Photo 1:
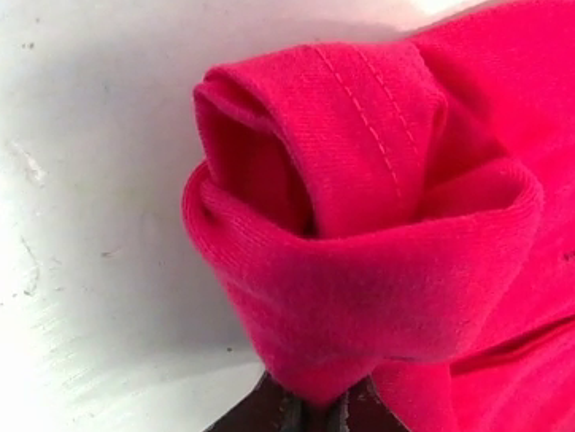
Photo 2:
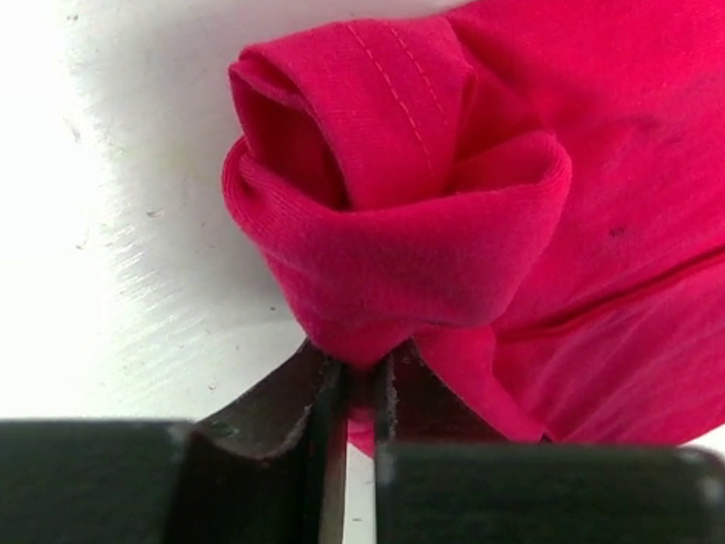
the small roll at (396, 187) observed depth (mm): 105
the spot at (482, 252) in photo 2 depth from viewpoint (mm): 106
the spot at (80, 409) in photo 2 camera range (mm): 151
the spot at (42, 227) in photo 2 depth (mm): 117
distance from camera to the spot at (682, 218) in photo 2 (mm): 167
